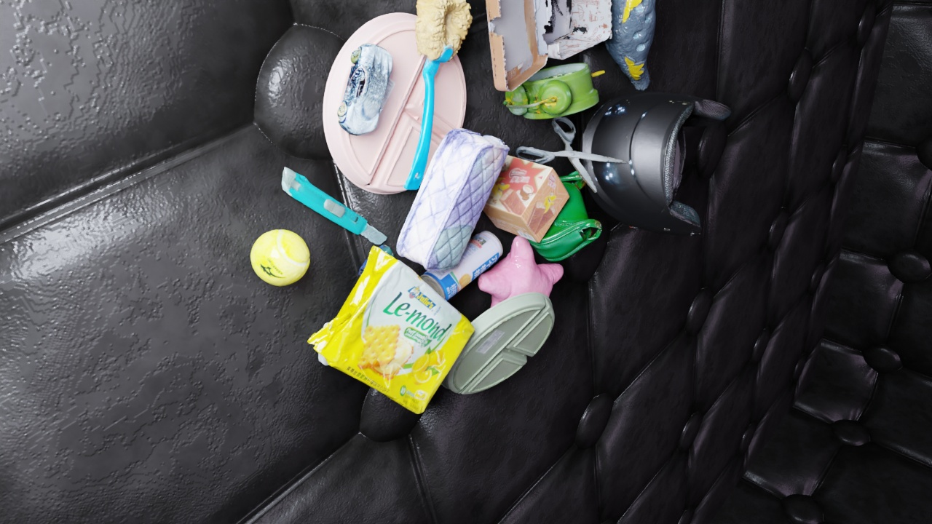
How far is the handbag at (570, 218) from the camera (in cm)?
108.2
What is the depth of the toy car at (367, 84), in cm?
76.9
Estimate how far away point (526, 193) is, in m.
1.000
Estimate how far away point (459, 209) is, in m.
0.873
